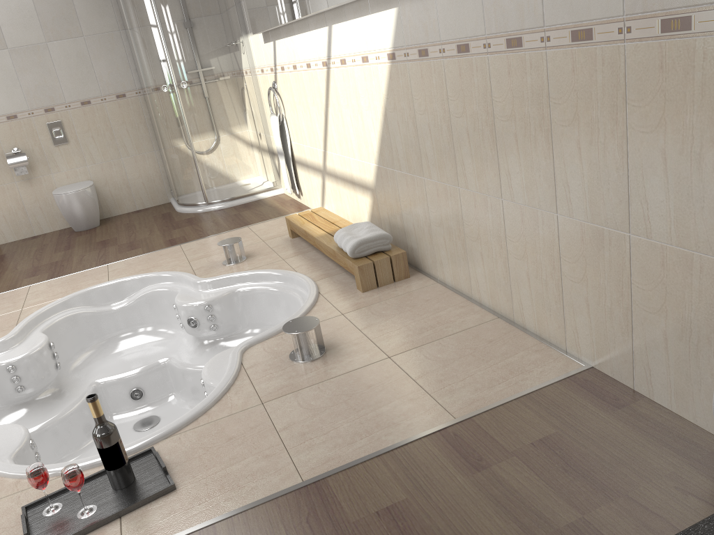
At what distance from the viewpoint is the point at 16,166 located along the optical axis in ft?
17.3

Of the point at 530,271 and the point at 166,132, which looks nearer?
the point at 530,271

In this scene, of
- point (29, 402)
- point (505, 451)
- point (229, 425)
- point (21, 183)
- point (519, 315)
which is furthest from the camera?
point (21, 183)

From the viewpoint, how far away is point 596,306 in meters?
1.93

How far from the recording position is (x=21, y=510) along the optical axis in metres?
1.82

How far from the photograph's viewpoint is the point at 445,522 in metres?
1.51

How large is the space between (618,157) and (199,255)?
299cm

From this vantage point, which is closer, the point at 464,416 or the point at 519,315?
the point at 464,416

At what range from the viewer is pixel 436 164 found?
2639 mm

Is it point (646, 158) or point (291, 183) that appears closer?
point (646, 158)

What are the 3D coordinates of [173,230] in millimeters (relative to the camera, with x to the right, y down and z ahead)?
(-1445, -293, 4863)

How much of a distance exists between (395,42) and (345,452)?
174 cm

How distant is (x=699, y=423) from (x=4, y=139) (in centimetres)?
559

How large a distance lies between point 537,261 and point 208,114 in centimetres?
365

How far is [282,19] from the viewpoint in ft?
12.4

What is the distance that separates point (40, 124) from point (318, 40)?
3141mm

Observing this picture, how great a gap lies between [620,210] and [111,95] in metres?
5.01

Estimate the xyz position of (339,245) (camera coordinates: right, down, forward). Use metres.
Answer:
(-0.09, -0.11, 3.16)

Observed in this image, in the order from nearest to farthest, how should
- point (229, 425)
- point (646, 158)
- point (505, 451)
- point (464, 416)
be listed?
point (646, 158) → point (505, 451) → point (464, 416) → point (229, 425)

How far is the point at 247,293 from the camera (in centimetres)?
349

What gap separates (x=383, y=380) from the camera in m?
2.18

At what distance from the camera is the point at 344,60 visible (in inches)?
129

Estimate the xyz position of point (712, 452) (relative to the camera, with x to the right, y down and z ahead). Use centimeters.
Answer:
(90, 47, 157)
